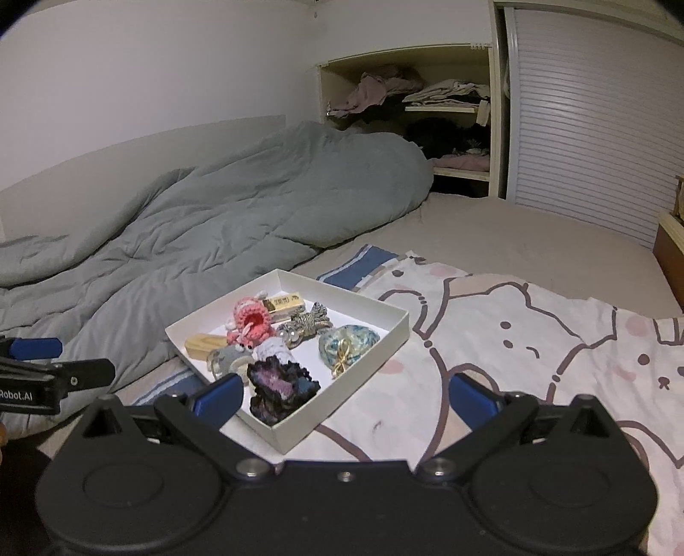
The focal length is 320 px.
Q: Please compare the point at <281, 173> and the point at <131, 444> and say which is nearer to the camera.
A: The point at <131, 444>
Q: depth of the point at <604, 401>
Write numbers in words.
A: Thirty-one centimetres
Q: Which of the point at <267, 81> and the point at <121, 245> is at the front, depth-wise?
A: The point at <121, 245>
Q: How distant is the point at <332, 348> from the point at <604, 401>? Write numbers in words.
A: Thirty-nine centimetres
